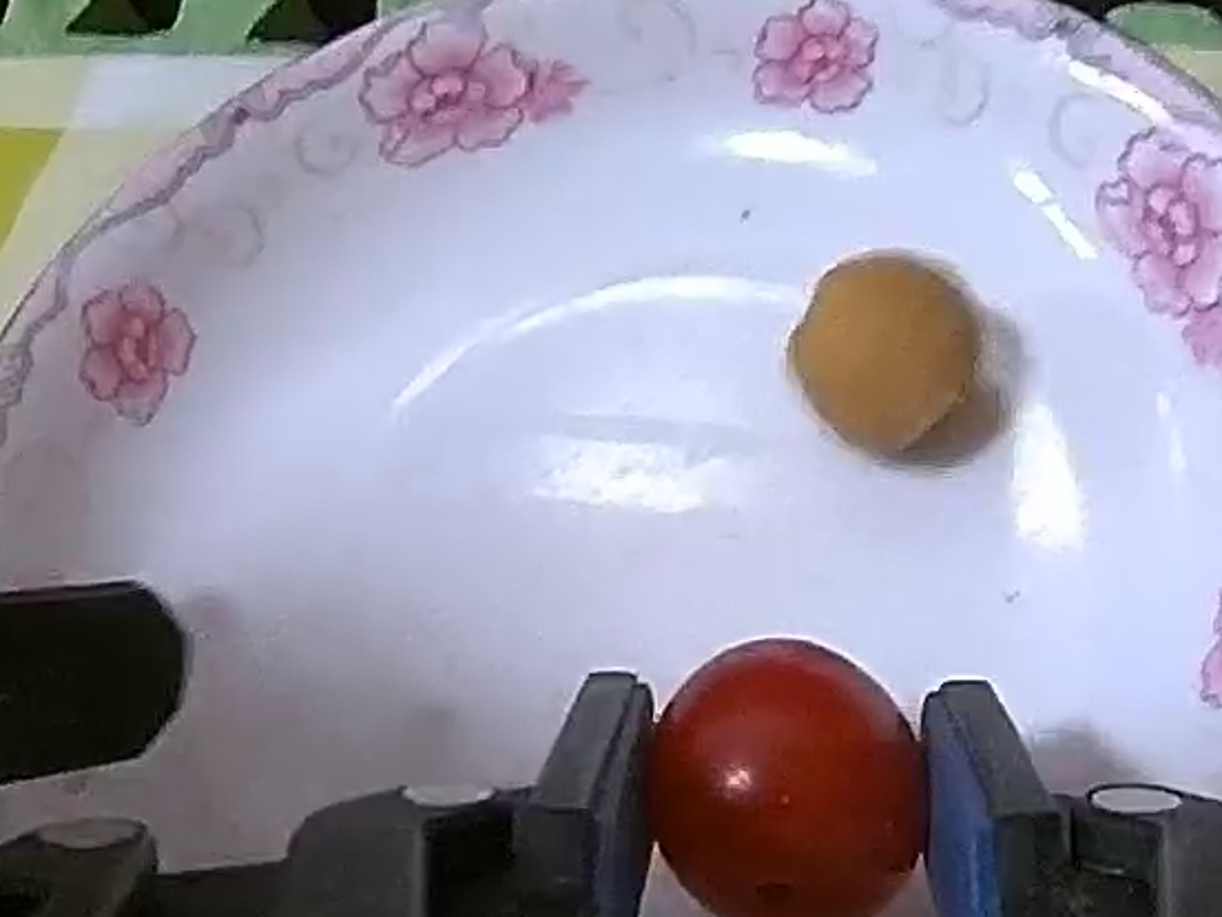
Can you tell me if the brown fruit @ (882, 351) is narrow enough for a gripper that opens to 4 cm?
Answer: yes
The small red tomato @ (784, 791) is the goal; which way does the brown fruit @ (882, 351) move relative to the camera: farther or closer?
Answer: closer
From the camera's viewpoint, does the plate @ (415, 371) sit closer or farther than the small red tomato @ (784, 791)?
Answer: farther
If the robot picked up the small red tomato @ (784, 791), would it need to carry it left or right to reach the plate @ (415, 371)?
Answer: left
